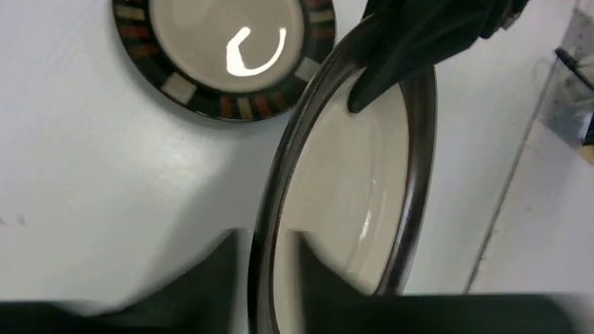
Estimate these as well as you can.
In the direction the gripper is pointing, how far off is the plate at (231, 34)? Round it. Say it as you would aloud.
twenty-nine centimetres
left or right of the jaws: the plate at (231, 34)
left
